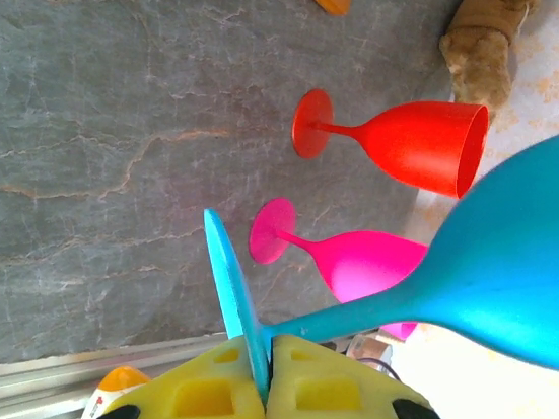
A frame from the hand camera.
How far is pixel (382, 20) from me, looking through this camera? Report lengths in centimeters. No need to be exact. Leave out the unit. 50
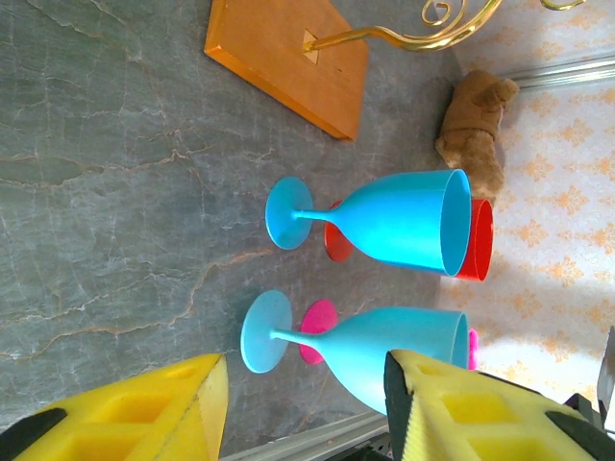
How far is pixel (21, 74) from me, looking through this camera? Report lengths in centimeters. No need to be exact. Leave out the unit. 20
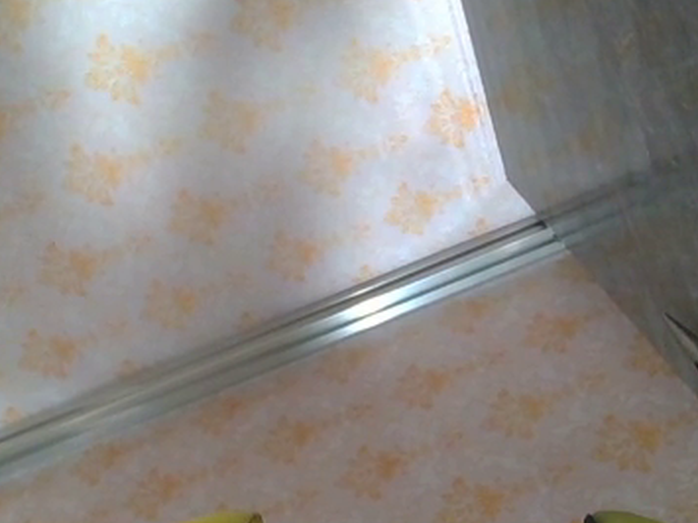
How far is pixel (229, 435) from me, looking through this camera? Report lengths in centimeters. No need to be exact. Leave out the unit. 70
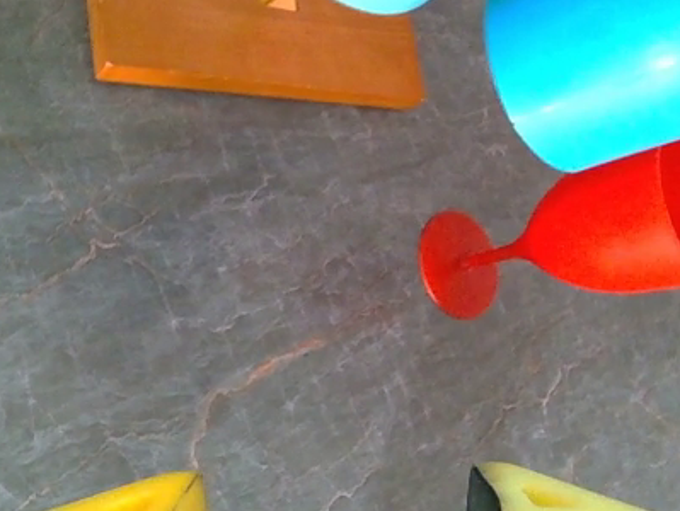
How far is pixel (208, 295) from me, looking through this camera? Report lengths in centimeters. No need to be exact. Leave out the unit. 35
